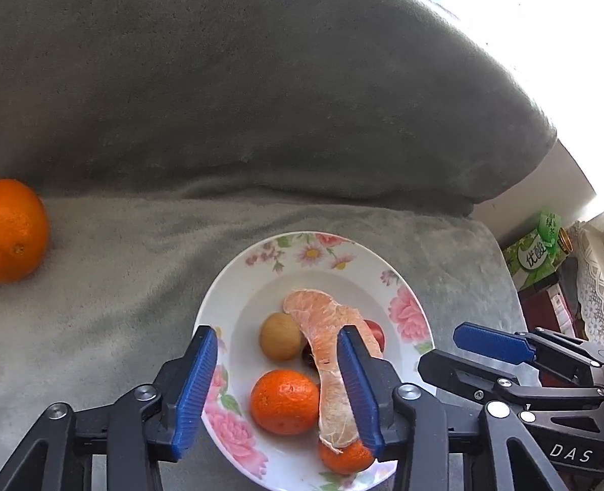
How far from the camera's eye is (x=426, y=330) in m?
0.226

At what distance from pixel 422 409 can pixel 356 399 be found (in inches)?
0.92

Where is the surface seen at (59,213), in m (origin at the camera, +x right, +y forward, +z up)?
(-0.173, 0.172, 0.024)

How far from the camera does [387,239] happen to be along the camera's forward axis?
0.298m

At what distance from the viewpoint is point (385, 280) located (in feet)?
0.774

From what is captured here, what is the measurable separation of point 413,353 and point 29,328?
273 mm

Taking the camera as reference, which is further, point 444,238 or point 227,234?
point 444,238

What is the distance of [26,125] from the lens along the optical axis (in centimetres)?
13.2

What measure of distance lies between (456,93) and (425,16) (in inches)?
3.27

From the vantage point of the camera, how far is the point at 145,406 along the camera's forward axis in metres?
0.067

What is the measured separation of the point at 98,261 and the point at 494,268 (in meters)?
0.448

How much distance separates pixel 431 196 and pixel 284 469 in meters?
0.327

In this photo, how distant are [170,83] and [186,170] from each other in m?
0.085

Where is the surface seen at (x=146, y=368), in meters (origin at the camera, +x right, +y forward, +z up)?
(-0.092, 0.157, -0.074)

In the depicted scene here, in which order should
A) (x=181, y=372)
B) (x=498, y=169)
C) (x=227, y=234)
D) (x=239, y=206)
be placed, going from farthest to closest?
(x=498, y=169)
(x=239, y=206)
(x=227, y=234)
(x=181, y=372)

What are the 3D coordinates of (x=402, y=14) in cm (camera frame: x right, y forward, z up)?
(6.6, 14.6, 14.3)

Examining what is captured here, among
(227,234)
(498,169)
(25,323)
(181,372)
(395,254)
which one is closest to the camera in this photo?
(181,372)

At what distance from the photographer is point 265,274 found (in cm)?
20.1

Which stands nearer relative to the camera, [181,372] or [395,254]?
[181,372]

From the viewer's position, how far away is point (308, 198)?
0.287m

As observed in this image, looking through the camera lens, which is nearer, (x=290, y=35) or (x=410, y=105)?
(x=290, y=35)

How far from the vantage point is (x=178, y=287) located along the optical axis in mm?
188

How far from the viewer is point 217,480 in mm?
141
